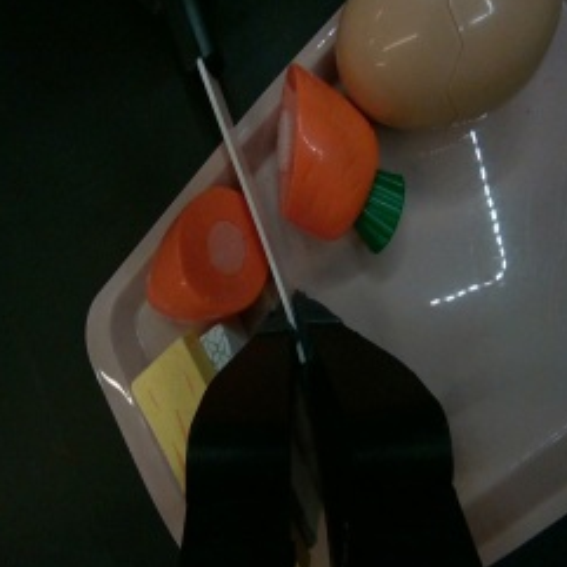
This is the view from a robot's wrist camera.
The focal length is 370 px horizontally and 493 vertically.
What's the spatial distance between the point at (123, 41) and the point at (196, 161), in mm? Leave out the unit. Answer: 54
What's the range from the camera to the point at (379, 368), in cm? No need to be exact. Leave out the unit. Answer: 9
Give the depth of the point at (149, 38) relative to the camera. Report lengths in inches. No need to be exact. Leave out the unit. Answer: 6
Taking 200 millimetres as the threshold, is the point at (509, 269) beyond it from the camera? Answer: no
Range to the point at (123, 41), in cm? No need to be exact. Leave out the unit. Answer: 16
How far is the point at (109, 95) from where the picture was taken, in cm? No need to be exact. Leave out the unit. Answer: 17
